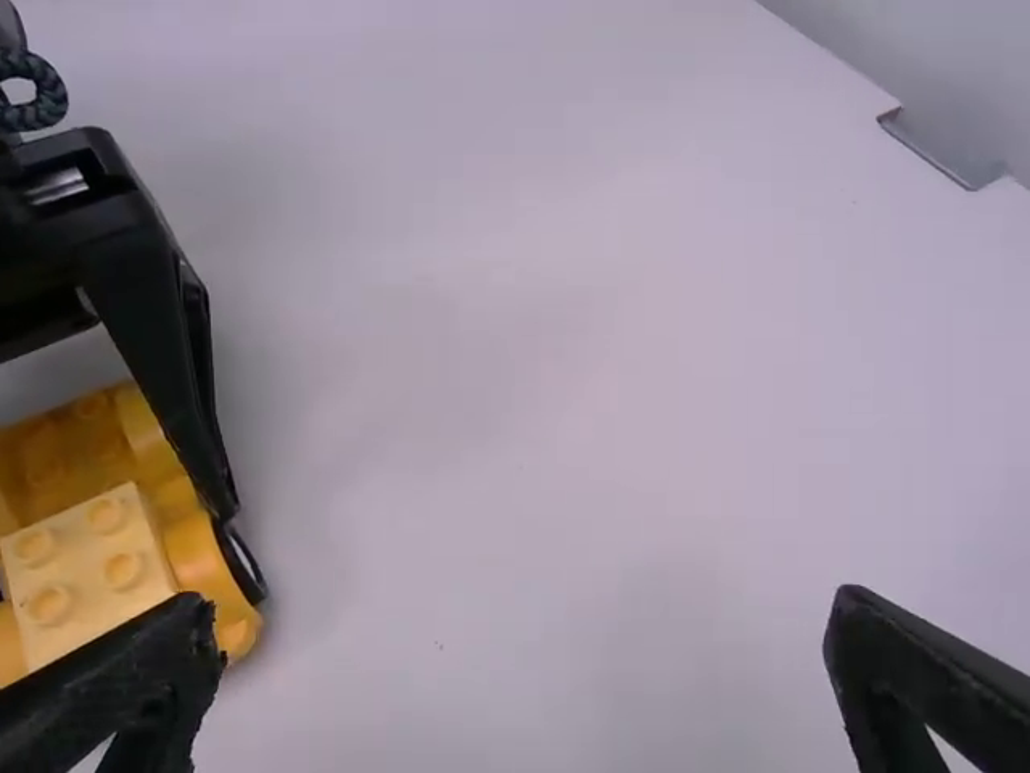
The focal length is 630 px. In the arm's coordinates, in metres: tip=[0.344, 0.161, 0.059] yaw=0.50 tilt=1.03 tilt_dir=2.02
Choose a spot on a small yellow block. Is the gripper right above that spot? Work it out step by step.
Small yellow block: pixel (87, 567)
Spot straight below the gripper: (492, 708)
Gap right in the picture ≈ -0.099 m
Gap up in the picture ≈ 0.025 m
Picture right, in the arm's axes = (cos(yaw), sin(yaw)) = (cos(0.50), sin(0.50)) = (0.878, 0.479)
Picture up, in the arm's axes = (-sin(yaw), cos(yaw)) = (-0.479, 0.878)
Move = gap right · picture right + gap up · picture up = -0.099 · (0.878, 0.479) + 0.025 · (-0.479, 0.878) = (-0.099, -0.025) m
Goal = tip + move = (0.344, 0.161) + (-0.099, -0.025) = (0.245, 0.136) m
Distance to move = √((-0.099)² + (-0.025)²) = 0.102 m
Lined up (within 0.02 m)? 0.102 ≥ 0.02, so no
